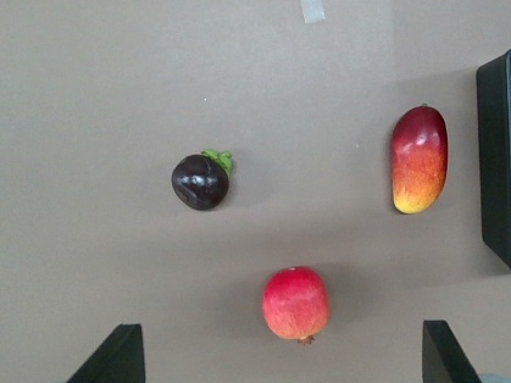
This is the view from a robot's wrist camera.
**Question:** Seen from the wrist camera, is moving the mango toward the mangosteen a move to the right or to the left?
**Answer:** Left.

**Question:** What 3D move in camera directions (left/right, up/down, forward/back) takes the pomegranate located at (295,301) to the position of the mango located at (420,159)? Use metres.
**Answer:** Right 0.135 m, up 0.152 m, forward 0.011 m.

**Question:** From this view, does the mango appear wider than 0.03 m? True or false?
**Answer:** True.

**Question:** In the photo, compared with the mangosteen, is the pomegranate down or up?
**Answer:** Down.

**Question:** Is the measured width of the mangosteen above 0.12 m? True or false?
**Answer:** False.

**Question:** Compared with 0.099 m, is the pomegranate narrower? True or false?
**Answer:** True.

